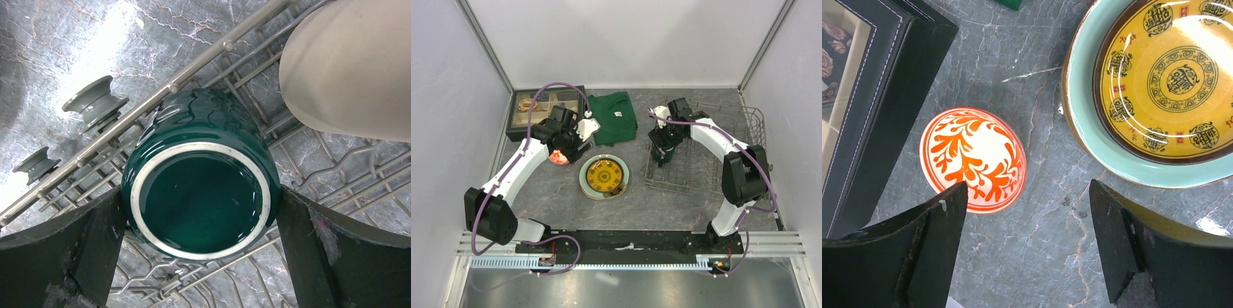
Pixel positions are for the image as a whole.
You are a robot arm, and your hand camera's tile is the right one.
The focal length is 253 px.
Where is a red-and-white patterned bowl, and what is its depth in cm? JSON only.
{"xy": [974, 159], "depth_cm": 29.9}
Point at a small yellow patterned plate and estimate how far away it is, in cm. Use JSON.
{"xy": [1171, 77], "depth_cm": 21.5}
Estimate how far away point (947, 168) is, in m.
0.286
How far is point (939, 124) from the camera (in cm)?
25.3
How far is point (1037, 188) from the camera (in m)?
0.312
